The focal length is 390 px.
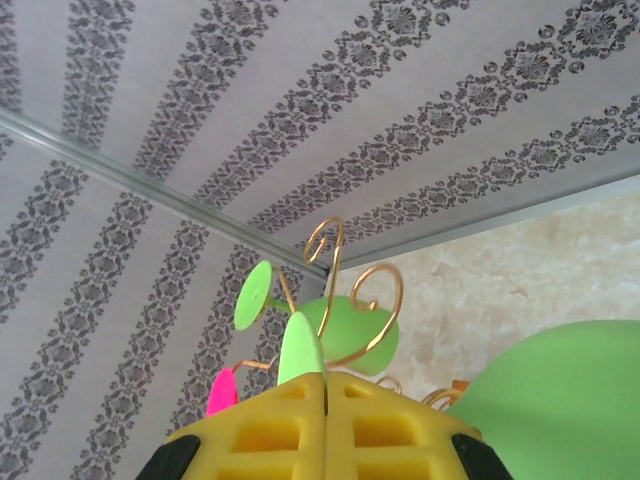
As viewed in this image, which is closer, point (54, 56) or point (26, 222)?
point (54, 56)

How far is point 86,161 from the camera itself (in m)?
0.787

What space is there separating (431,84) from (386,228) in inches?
14.64

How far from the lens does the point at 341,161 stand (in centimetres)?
63.7

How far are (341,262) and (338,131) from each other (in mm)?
478

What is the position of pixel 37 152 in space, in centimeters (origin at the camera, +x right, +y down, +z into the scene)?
(-54.9, -17.8, 75.5)

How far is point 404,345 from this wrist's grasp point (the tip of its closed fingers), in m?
0.618

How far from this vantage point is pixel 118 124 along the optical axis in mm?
689

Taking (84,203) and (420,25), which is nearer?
(420,25)

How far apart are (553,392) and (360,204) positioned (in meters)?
0.626

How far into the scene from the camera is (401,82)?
46.8cm

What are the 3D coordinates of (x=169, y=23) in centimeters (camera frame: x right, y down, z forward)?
(-18.3, -26.7, 47.2)

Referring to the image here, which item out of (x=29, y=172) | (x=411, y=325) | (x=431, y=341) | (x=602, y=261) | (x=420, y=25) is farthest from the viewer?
(x=29, y=172)

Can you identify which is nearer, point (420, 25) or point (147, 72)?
point (420, 25)

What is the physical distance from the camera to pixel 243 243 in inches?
37.74

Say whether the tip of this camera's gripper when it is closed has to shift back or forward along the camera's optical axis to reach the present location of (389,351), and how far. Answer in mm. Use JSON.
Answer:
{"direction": "forward", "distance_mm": 341}

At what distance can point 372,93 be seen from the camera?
49.5 centimetres

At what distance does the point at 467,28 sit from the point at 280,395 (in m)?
0.426

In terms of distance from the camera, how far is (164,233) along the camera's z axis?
2.821 ft

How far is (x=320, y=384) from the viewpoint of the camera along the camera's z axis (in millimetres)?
83

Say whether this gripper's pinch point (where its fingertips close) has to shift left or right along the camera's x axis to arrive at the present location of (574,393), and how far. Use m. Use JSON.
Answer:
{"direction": "right", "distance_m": 0.081}

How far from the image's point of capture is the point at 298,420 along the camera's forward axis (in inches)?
2.72

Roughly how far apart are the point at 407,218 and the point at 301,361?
652 millimetres

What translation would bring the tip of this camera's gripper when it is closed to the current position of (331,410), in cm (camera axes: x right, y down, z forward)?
(0.1, -0.5, -2.2)

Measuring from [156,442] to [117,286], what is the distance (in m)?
0.318

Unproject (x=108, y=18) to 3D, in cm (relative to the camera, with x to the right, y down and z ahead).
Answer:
(-26.6, -28.3, 48.8)

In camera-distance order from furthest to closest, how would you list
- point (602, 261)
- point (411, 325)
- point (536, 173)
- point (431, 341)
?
point (411, 325), point (431, 341), point (536, 173), point (602, 261)
